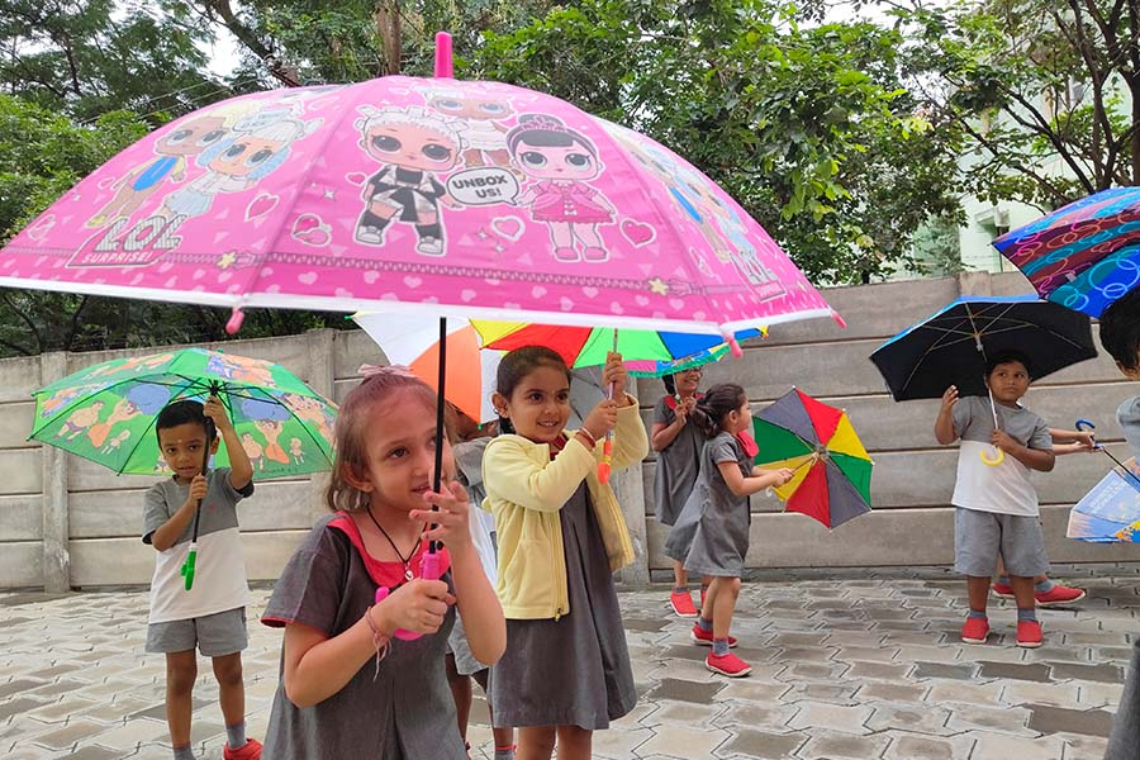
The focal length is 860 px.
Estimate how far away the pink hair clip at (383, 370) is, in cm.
168.6
